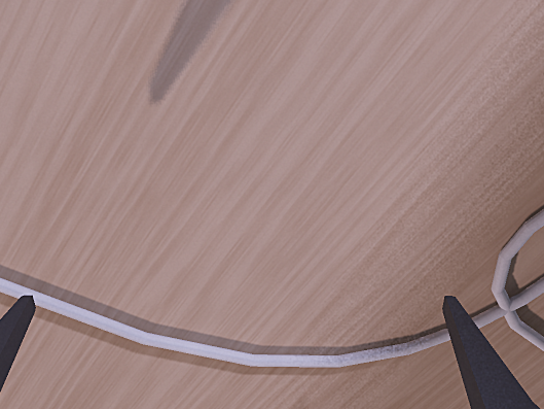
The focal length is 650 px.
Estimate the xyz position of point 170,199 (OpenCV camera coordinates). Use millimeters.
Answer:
(-30, -1, 194)

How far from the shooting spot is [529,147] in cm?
18.7

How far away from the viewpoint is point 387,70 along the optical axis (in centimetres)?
17.3

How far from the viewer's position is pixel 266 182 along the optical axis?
19.1 centimetres

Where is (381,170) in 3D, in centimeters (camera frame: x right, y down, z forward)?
(3.2, -1.0, 19.0)

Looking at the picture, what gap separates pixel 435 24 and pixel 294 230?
7.2 centimetres

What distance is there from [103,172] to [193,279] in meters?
0.047

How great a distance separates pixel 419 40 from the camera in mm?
169

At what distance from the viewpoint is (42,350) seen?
22.7cm

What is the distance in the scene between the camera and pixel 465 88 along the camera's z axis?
6.94 inches

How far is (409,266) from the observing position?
8.24 inches

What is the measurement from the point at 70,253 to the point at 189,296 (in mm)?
40

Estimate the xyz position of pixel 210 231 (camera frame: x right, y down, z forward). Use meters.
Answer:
(-0.019, 0.008, 0.200)

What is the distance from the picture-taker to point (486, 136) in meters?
0.184

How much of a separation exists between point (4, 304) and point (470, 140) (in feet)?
0.514

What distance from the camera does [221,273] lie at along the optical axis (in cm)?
21.0
